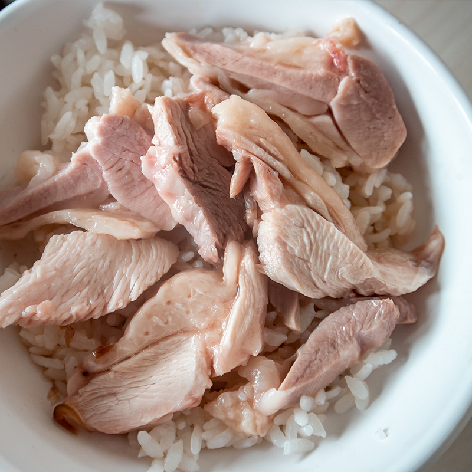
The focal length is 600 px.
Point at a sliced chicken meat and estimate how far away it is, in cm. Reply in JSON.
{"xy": [306, 89], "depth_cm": 13.1}
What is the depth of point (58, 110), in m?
0.14
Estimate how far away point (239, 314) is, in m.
0.12
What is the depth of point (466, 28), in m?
0.15
